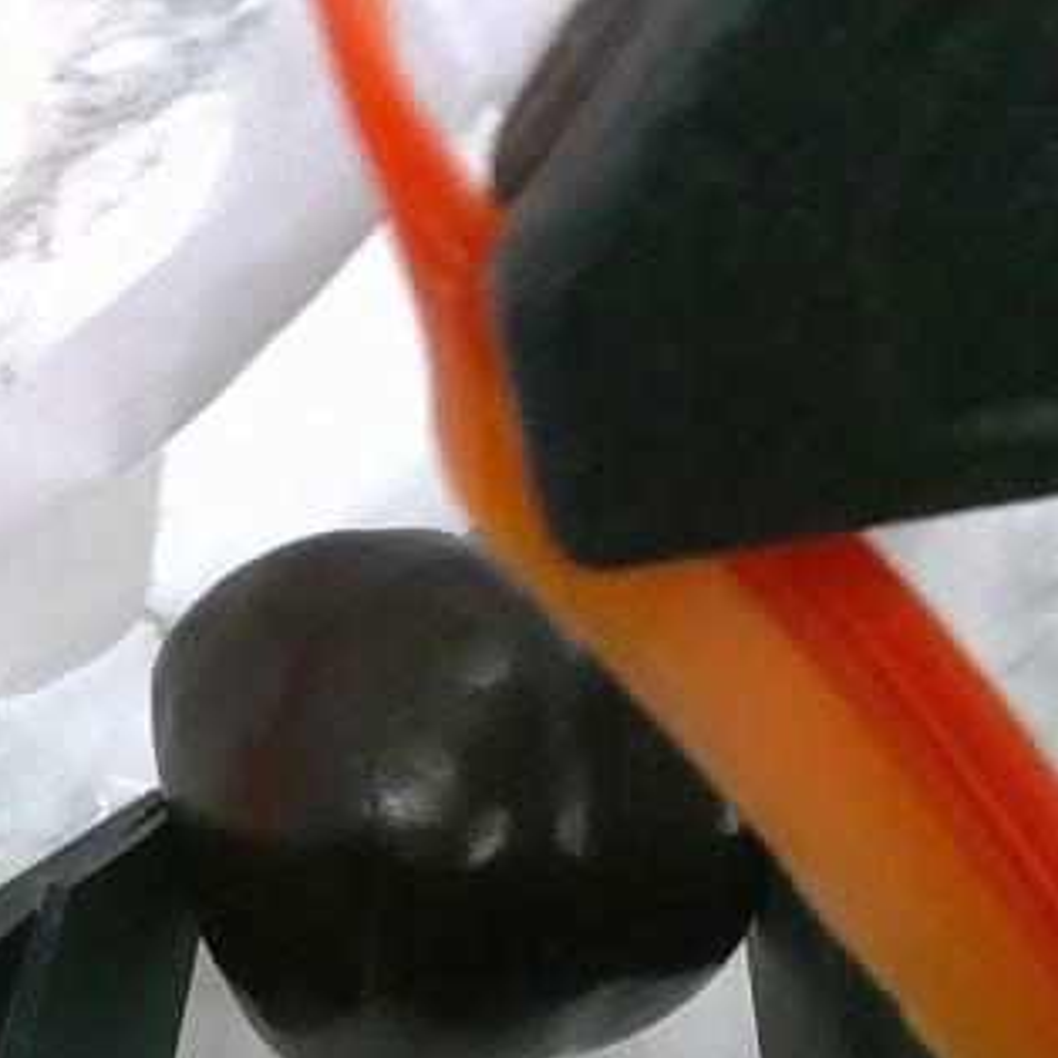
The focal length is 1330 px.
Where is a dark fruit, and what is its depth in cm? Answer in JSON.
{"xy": [422, 793], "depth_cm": 11.5}
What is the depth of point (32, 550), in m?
0.206
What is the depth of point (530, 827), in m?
0.116
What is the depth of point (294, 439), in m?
0.231
